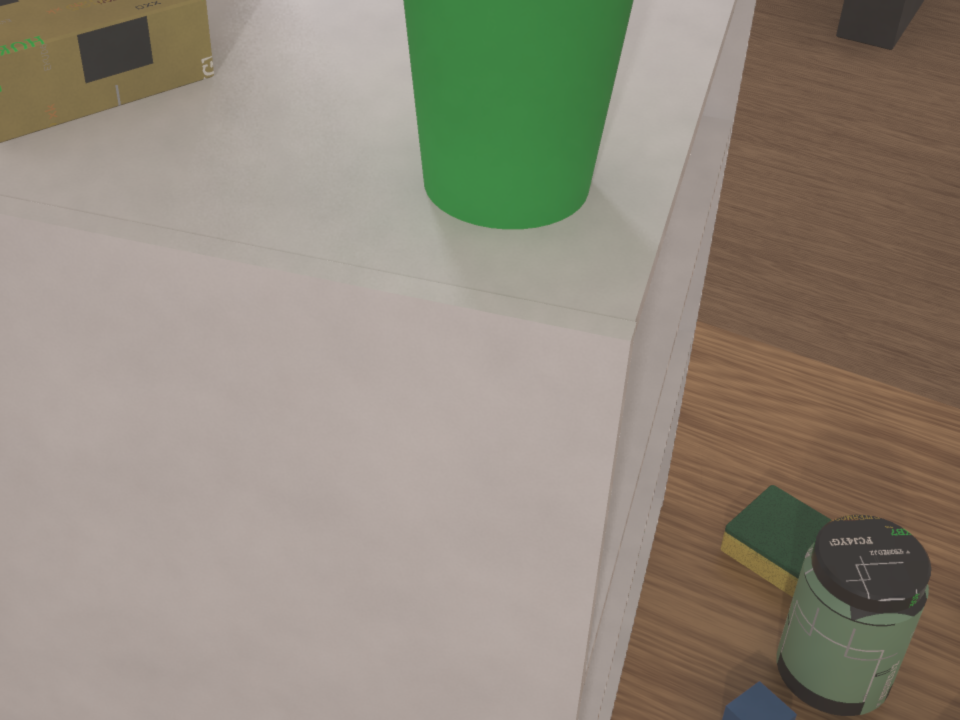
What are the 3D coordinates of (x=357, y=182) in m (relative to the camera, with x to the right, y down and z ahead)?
(-0.037, -0.054, 0.383)

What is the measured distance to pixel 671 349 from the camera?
1.911ft

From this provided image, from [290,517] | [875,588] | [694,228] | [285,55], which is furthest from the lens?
[875,588]

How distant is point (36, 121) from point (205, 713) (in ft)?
0.782

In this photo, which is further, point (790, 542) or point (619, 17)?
point (790, 542)

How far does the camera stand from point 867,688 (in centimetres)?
79.8

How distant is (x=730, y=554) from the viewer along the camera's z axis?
0.921 m

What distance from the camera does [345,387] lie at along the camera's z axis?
0.367 metres

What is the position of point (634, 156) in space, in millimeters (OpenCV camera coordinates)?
(49, -64, 401)

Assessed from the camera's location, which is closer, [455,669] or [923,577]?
[455,669]

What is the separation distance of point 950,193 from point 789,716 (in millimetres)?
2136

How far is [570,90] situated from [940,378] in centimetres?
202.7

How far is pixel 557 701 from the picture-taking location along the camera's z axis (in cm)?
43.1

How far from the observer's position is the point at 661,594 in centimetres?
89.5

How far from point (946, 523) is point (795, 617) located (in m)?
0.220

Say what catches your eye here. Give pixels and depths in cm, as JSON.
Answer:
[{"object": "jar", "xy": [853, 614], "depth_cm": 75.9}]

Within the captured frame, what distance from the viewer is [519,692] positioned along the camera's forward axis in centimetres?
43.3

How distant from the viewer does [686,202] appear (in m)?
0.679
